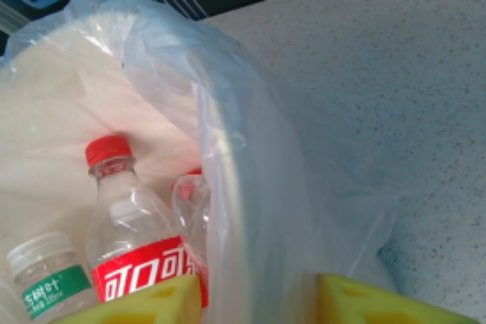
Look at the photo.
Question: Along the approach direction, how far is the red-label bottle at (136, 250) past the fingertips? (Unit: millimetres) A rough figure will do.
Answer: ~93 mm.

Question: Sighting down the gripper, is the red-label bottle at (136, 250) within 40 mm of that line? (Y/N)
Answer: N.

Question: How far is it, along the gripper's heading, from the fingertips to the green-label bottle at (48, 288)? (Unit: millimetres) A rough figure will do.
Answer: ~99 mm.

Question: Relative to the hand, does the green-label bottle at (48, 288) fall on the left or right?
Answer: Left.

